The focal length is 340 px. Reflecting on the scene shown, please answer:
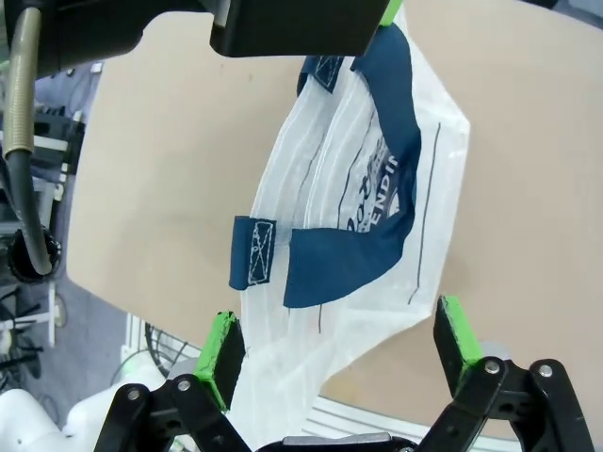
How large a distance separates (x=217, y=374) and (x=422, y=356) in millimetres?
335

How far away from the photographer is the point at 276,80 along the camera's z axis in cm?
45.5

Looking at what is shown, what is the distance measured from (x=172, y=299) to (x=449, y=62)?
20.20 inches

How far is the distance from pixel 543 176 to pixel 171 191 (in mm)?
512

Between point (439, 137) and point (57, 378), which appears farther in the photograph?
point (57, 378)

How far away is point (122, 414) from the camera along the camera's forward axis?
7.8 cm

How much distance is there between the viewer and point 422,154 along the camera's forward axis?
0.376 metres

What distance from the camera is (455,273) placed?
1.218 feet

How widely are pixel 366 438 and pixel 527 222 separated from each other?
0.378 metres

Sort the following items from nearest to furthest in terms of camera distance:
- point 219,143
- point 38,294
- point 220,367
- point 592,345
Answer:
point 220,367 < point 592,345 < point 219,143 < point 38,294

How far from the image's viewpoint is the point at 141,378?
0.616m

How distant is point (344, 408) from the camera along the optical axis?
39.8 centimetres

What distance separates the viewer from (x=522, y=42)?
35.5 cm

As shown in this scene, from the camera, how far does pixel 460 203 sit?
1.230ft

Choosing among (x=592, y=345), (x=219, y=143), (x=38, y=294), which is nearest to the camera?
(x=592, y=345)

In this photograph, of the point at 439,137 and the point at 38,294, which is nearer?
the point at 439,137

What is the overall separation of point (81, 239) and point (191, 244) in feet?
0.861

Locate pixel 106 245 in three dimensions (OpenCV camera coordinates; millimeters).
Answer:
(-343, 22, 520)

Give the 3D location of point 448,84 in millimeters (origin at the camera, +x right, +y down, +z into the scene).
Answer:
(181, -190, 385)

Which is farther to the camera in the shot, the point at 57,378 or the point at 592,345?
the point at 57,378

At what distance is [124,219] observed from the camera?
511 mm

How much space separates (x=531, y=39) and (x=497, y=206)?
10.13 inches

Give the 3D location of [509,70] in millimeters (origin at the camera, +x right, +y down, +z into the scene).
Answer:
(268, -215, 361)
